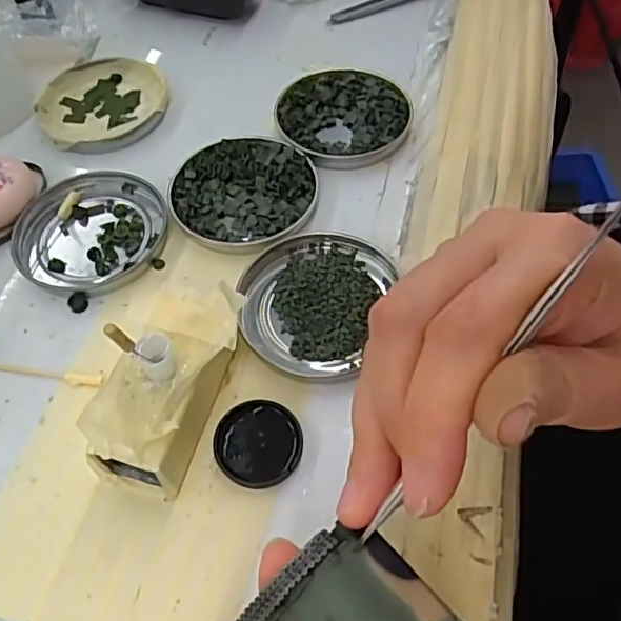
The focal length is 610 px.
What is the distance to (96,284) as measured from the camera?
0.300 meters

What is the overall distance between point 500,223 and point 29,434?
212 mm

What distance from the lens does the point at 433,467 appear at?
145mm

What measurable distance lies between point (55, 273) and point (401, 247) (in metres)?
0.177

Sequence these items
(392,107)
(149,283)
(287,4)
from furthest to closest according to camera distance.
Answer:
(287,4) → (392,107) → (149,283)

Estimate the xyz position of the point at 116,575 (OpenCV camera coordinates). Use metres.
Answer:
(-0.073, 0.100, 0.229)

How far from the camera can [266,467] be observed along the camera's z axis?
24.8 centimetres

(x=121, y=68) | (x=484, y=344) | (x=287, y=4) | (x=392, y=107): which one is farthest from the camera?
(x=287, y=4)

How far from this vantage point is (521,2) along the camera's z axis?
0.424 m

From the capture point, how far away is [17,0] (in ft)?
1.437

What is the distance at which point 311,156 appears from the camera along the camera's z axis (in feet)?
1.102

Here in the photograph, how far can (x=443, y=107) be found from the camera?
1.188 feet

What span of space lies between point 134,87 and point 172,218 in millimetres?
127

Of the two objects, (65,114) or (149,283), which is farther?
(65,114)

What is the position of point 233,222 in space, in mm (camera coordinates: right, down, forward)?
(-41, -47, 322)

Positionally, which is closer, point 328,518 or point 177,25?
point 328,518

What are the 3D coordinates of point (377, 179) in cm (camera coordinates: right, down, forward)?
(3.7, -7.3, 33.7)

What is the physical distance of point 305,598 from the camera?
16.1 cm

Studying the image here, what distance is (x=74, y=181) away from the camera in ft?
1.099

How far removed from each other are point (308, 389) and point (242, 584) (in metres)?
0.082

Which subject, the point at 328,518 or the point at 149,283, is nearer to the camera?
the point at 328,518

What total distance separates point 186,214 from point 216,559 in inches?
6.75

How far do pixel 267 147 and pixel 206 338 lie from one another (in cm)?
14.1
